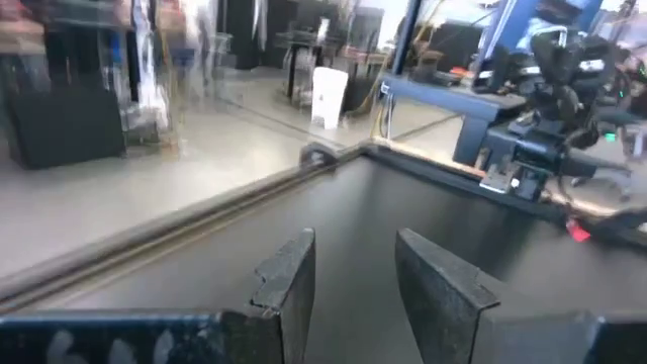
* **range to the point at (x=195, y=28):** 3.78 m
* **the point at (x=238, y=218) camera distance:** 0.44 m
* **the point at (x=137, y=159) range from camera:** 2.49 m
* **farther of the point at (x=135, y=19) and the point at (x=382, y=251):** the point at (x=135, y=19)
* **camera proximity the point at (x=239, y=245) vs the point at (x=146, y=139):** the point at (x=239, y=245)
